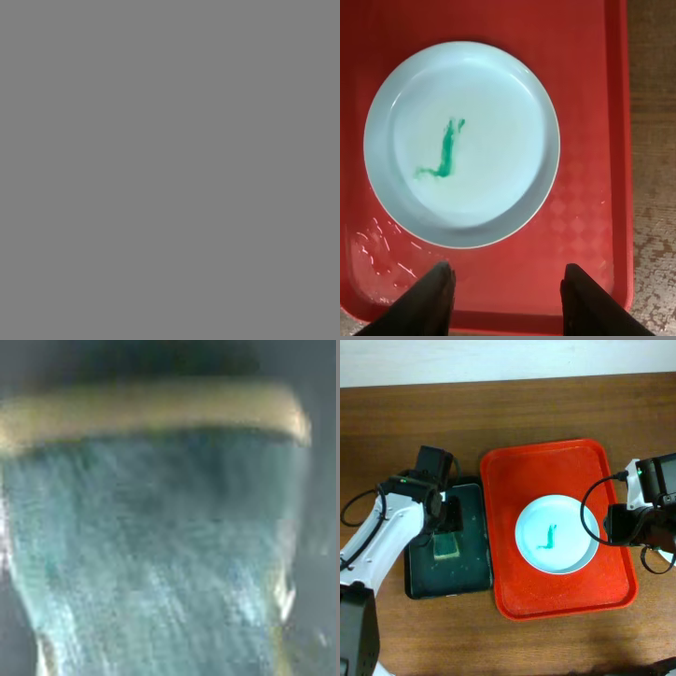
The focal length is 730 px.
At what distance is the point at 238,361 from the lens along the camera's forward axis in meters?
0.134

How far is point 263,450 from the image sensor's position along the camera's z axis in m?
0.122

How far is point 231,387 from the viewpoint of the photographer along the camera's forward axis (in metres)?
0.134

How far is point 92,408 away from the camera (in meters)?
0.127

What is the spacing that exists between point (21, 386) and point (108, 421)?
25 millimetres

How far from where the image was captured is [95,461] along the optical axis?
4.65 inches

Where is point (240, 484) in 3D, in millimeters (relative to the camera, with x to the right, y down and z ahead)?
(12, -4, 121)

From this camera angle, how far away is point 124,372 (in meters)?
0.135

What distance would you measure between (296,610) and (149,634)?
0.043 m

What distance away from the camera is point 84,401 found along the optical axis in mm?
131

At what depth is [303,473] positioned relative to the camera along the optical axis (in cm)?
14.1

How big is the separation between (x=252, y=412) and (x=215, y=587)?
0.100ft

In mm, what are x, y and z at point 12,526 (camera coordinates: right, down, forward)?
(-25, 3, 121)

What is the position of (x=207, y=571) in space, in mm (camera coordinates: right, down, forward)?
(6, 10, 120)

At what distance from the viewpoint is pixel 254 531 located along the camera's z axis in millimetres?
122

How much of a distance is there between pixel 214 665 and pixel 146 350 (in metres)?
0.057
